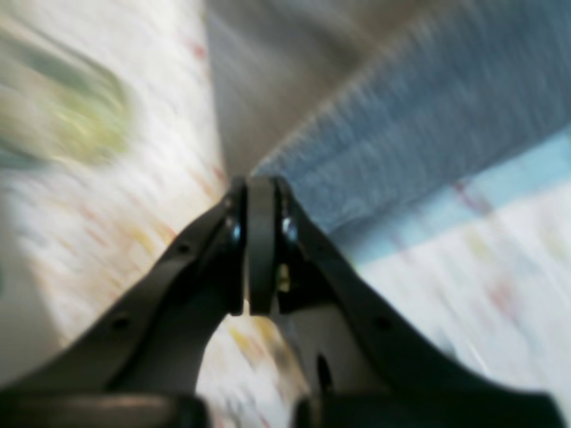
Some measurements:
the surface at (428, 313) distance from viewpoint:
21.3 cm
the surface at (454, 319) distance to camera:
20.8 cm
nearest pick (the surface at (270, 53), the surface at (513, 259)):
the surface at (513, 259)
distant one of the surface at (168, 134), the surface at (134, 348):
the surface at (168, 134)
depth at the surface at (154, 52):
29.0 cm
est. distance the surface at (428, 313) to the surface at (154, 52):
31.0 cm
